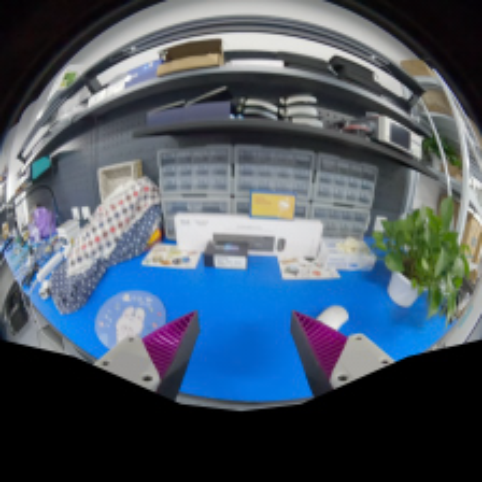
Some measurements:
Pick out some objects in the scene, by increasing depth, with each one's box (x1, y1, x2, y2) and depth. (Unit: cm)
white computer mouse: [316, 306, 349, 329], 38.1 cm
round blue mouse pad: [95, 290, 166, 349], 40.3 cm
purple object: [146, 101, 230, 127], 46.2 cm
polka dot cloth: [67, 176, 159, 275], 56.9 cm
small black box: [204, 241, 247, 269], 59.2 cm
yellow box: [252, 192, 295, 219], 59.7 cm
clear plastic drawer cabinet: [235, 144, 314, 200], 60.8 cm
sticker sheet: [278, 256, 340, 280], 61.8 cm
clear plastic drawer cabinet: [157, 144, 232, 198], 62.8 cm
sticker sheet: [142, 243, 200, 269], 66.8 cm

